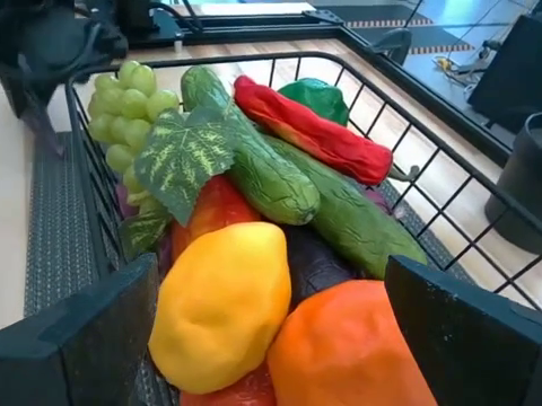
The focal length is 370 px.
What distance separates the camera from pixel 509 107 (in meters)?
2.27

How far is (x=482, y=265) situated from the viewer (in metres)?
0.35

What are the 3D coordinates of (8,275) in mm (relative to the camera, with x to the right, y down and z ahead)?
(-199, 55, 260)

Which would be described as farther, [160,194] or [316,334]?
[160,194]

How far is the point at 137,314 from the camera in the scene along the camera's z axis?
8.5 cm

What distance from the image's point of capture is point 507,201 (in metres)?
0.22

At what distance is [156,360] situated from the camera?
14.4 cm

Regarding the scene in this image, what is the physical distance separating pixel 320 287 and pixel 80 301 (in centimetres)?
14.0

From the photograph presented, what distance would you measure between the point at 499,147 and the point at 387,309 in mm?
433

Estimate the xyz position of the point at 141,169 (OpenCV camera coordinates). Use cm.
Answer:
(-6.3, -1.6, 17.2)

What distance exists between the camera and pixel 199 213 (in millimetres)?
208

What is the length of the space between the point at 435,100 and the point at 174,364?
1.750 feet

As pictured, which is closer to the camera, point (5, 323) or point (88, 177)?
point (88, 177)

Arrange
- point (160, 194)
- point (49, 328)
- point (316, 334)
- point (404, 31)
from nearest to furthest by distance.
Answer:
point (49, 328) → point (316, 334) → point (160, 194) → point (404, 31)

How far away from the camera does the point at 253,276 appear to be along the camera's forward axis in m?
0.14

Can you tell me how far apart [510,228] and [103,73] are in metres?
0.40

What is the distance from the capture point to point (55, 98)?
425mm

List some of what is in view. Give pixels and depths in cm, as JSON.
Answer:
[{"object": "red pepper", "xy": [314, 130], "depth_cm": 25.4}, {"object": "lemon", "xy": [225, 298], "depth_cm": 13.8}, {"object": "orange", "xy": [342, 343], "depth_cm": 12.6}, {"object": "cucumber", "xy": [258, 169], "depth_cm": 20.2}]
